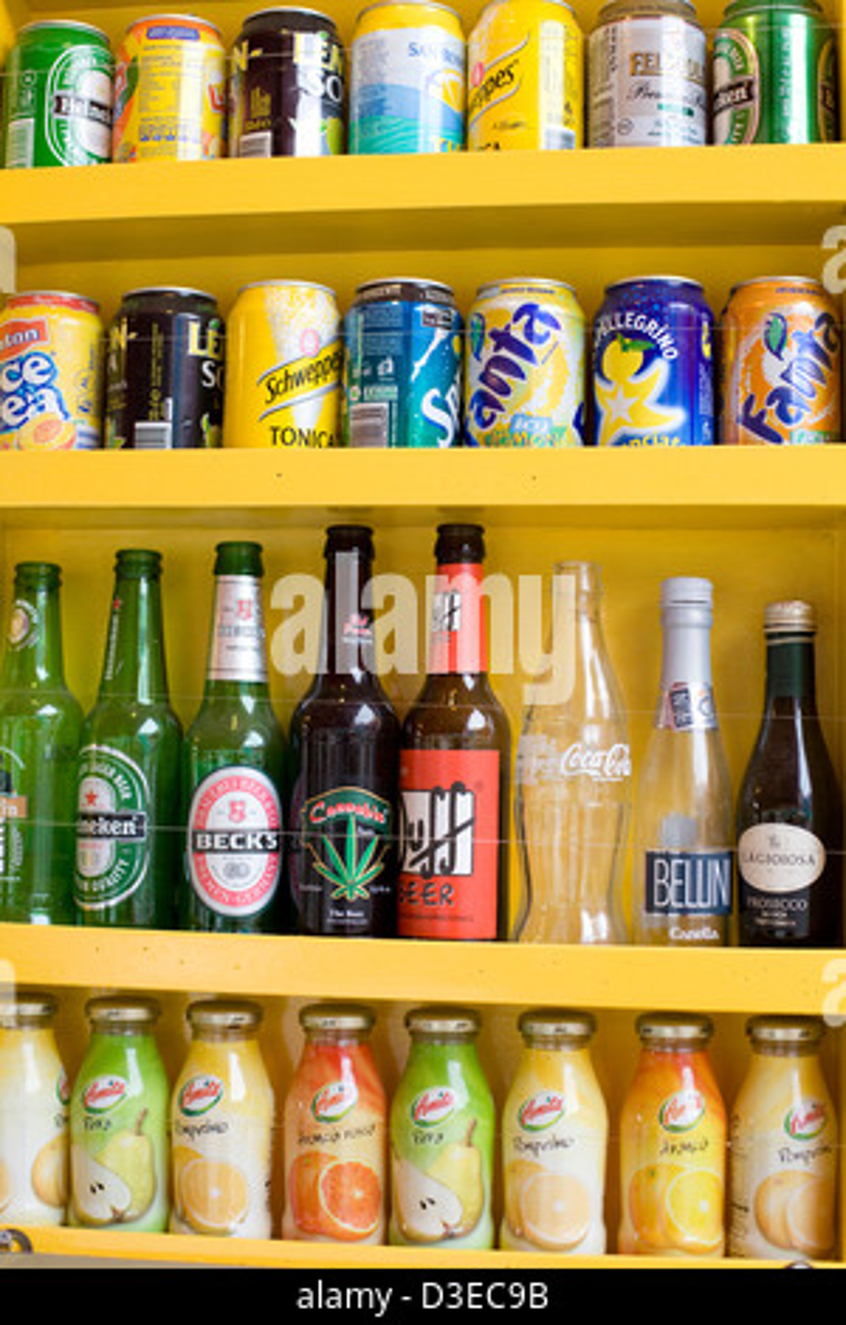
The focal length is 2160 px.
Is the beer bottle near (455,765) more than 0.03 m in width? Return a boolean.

true

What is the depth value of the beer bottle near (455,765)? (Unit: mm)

about 1247 mm

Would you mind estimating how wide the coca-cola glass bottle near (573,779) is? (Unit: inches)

about 2.6 in

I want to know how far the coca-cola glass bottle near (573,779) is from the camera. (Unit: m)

about 1.271 m

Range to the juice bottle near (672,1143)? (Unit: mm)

about 1232 mm

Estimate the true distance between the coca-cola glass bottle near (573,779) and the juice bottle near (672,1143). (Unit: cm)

about 21.5 cm

